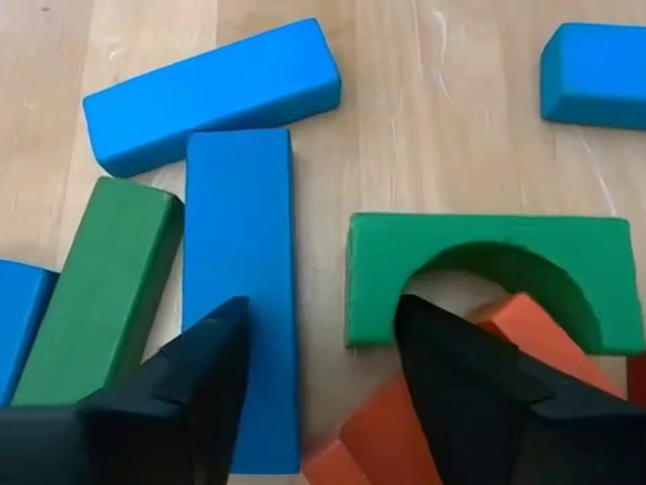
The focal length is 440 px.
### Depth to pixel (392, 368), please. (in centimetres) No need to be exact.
12 cm

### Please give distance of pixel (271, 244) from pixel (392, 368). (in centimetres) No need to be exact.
5 cm

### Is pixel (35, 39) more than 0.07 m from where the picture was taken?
yes

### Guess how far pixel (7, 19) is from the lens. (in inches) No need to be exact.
6 in

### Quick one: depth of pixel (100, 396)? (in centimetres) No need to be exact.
6 cm

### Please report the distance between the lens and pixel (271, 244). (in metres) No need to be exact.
0.12 m

